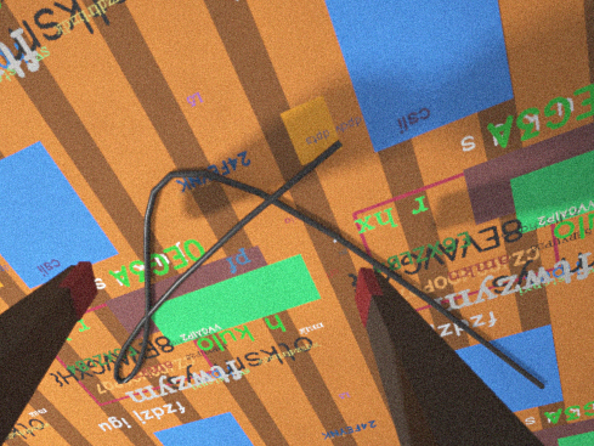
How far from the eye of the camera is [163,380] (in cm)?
22.7

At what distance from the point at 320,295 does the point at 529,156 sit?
118 millimetres

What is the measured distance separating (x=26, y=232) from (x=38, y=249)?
11 millimetres

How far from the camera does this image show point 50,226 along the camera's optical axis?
0.571 ft

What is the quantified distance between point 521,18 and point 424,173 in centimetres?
6.8

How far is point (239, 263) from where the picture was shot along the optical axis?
0.19 meters

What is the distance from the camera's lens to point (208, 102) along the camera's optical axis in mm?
150

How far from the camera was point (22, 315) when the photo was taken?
0.363 feet

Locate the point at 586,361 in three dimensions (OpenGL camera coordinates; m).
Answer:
(0.166, -0.079, -0.229)

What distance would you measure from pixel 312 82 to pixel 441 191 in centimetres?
7.9

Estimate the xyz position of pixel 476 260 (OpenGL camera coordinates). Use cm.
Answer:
(9.0, -1.9, -19.4)

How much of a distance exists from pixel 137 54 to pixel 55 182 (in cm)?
7.5

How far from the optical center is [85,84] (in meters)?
0.14

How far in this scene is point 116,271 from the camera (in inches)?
7.40

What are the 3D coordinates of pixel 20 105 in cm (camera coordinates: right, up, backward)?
(-12.2, 5.2, -14.6)

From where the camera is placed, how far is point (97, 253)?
0.18 m

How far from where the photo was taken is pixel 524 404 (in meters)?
0.24
